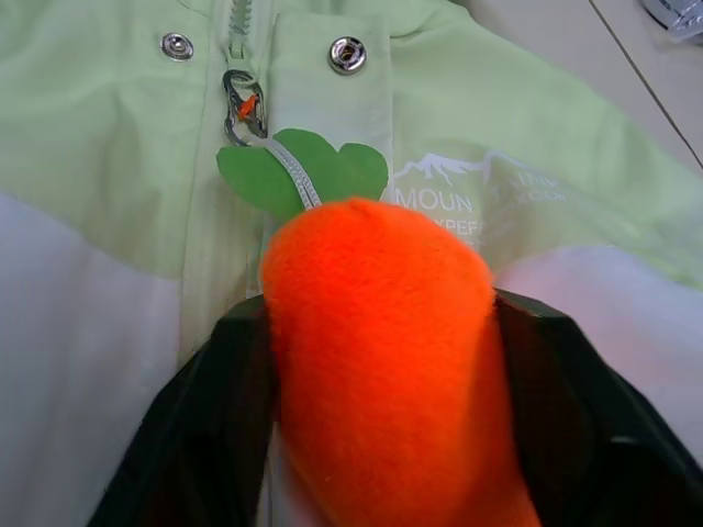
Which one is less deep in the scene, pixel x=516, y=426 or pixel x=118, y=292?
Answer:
pixel x=516, y=426
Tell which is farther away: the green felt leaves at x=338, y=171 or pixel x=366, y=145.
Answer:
pixel x=366, y=145
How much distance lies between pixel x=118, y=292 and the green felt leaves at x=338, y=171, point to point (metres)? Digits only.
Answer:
0.068
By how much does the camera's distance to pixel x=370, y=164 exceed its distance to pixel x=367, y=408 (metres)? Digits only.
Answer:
0.055
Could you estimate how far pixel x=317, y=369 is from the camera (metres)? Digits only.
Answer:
0.079
